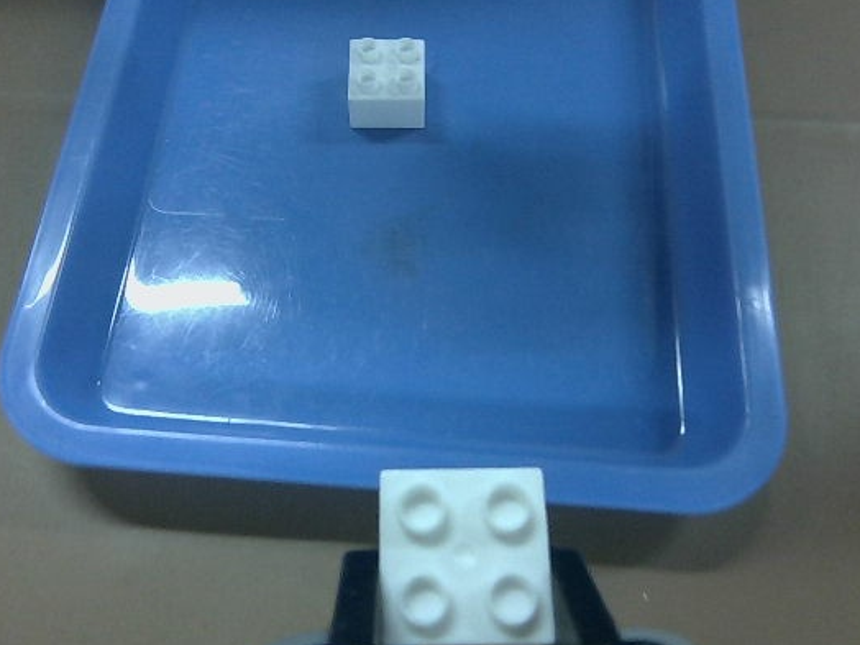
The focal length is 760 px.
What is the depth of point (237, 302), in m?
0.30
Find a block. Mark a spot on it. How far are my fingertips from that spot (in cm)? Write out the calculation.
Where the fingertips would meet: at (461, 598), depth ≈ 16.0 cm
Block: at (465, 568), depth ≈ 14.2 cm
Ahead = object depth − fingertip depth = 14.2 − 16.0 = -1.8 cm
Right of the fingertips ≈ -0.1 cm
Down from the fingertips ≈ -1.2 cm
Straight-line distance = √(ahead² + right² + down²) = √((-1.8)² + (-0.1)² + (-1.2)²) = 2.2 cm
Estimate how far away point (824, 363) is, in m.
0.29
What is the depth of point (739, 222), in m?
0.28
